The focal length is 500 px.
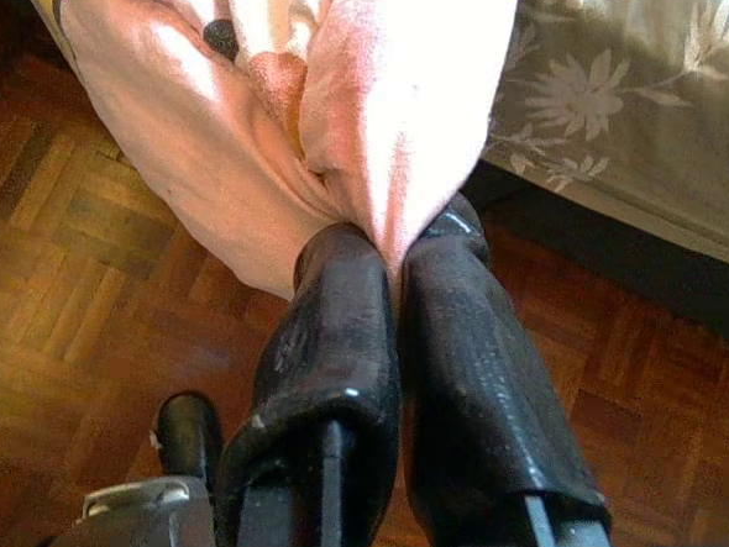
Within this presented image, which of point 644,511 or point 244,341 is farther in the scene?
point 644,511

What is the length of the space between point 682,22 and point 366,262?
434 millimetres

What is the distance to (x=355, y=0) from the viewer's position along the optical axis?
0.09 meters

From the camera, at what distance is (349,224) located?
81 mm

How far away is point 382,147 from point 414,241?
16mm

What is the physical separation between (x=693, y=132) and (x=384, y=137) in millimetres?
454

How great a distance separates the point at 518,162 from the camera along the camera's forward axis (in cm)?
54.0

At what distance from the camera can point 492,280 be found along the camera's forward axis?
0.07 m

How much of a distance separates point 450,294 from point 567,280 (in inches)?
33.51

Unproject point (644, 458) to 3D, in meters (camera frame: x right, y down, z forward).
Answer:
(0.484, 0.321, 0.852)

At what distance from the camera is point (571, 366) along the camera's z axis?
837 millimetres

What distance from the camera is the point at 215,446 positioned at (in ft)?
1.98

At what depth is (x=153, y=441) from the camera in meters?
0.62

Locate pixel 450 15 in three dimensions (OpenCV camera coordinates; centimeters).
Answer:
(1.5, -4.7, 8.9)

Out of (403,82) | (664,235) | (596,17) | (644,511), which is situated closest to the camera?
(403,82)

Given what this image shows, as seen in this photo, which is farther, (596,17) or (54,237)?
(54,237)

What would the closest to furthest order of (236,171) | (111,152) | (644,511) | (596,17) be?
(236,171) < (596,17) < (111,152) < (644,511)

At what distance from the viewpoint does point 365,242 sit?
0.239ft

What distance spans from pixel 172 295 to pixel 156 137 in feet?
1.85

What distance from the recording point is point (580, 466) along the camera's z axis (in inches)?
2.52

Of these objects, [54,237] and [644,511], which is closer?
[54,237]

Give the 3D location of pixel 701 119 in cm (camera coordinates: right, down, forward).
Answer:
(28.1, -12.9, 41.1)

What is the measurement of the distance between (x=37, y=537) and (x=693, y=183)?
32.57 inches
